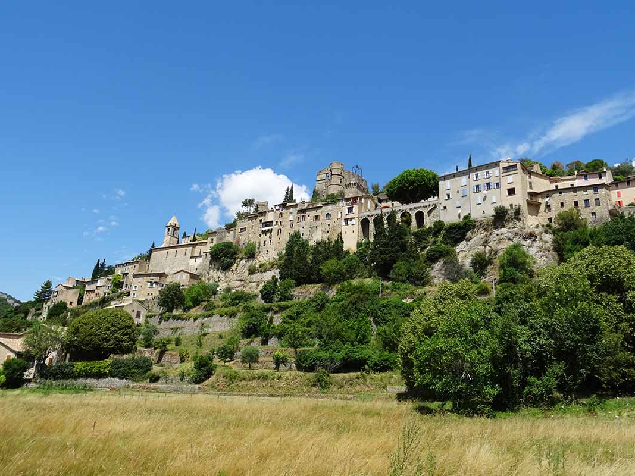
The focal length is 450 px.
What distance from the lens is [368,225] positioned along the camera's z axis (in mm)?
79669

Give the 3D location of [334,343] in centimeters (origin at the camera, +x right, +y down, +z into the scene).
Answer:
(155, 938, 3985)

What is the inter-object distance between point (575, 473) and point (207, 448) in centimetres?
593

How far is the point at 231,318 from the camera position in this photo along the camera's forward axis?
192 ft

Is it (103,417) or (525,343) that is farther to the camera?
(525,343)

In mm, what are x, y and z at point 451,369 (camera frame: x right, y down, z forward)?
(5565, 5452, 18454)

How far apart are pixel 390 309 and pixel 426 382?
29480mm

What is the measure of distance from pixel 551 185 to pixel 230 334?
169 ft

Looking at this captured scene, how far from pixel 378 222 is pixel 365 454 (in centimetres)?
6837

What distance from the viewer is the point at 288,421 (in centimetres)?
1199

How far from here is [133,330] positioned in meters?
49.4

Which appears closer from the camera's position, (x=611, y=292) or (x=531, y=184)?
(x=611, y=292)

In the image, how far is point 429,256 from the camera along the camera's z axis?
62055 millimetres

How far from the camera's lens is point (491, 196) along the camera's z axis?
214ft

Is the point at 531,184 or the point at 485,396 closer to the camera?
the point at 485,396

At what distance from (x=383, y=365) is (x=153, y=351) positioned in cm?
2612

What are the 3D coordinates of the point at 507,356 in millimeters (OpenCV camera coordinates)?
(8192, 5099, 19128)

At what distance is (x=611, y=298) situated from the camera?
23070 millimetres

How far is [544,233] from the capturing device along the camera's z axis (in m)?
57.7

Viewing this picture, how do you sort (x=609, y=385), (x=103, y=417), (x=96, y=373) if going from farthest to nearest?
(x=96, y=373)
(x=609, y=385)
(x=103, y=417)

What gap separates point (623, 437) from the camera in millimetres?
10509

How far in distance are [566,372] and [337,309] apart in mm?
31347

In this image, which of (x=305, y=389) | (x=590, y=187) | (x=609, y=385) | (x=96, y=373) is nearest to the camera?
(x=609, y=385)
